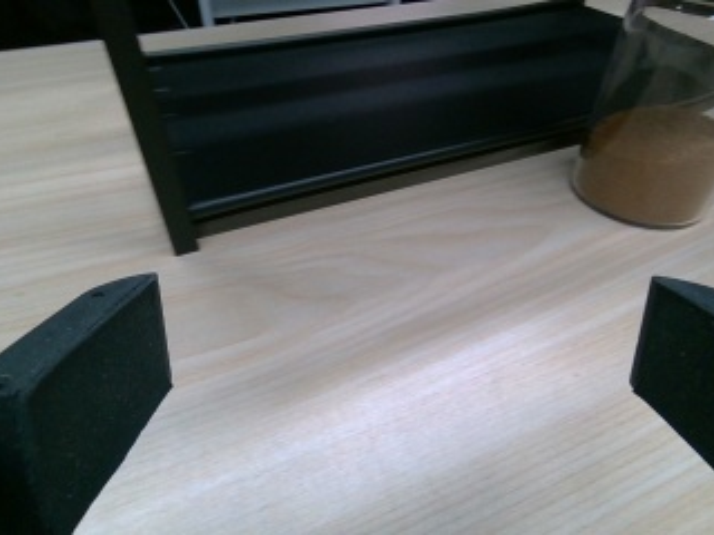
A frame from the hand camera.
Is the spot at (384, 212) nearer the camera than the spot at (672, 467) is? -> no
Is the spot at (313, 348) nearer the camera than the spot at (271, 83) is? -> yes
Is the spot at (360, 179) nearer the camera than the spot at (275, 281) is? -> no
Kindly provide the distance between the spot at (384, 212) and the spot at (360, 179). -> approximately 2.6 cm
